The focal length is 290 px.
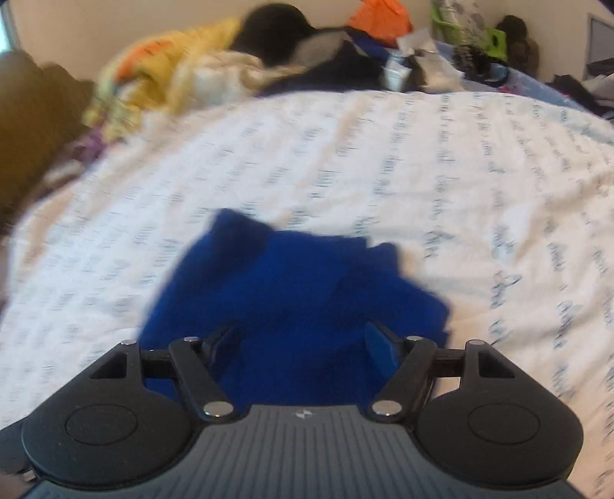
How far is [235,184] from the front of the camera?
35.9 cm

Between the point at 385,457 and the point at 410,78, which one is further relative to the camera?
the point at 410,78

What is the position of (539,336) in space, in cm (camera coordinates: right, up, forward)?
(17.4, -5.7, 15.7)

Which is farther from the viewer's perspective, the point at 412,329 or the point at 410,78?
the point at 410,78

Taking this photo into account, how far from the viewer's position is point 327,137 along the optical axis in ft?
1.297

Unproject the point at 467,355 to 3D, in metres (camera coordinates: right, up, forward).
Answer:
(0.050, -0.030, 0.076)

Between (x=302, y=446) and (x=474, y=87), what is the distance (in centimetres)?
79.0

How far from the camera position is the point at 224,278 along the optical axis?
0.720ft

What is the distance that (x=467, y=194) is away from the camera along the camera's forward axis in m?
0.267

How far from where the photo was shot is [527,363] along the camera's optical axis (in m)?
0.149

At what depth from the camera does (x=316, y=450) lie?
1.82 inches

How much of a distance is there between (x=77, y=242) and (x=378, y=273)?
0.462 m

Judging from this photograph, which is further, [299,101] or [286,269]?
[299,101]

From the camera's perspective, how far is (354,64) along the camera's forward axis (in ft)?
1.857

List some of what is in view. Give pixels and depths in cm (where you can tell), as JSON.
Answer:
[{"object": "white bedspread", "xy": [422, 173], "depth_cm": 30.3}, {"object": "yellow blanket", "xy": [169, 65], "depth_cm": 65.3}, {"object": "brown headboard", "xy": [35, 127]}]

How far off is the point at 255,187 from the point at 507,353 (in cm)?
31.8

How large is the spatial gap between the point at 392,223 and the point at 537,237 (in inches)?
5.91

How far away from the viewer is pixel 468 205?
257 mm
